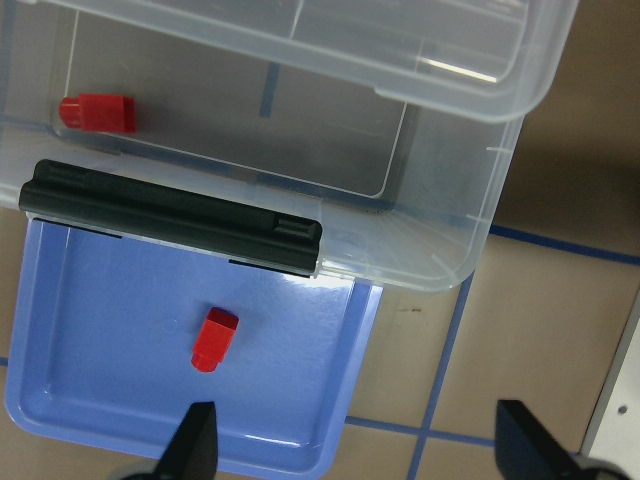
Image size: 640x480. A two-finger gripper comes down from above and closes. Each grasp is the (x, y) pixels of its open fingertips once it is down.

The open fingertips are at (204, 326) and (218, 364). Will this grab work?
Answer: No

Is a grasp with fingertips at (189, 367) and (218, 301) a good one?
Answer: Yes

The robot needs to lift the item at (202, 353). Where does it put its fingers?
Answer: [[189, 330], [238, 348]]

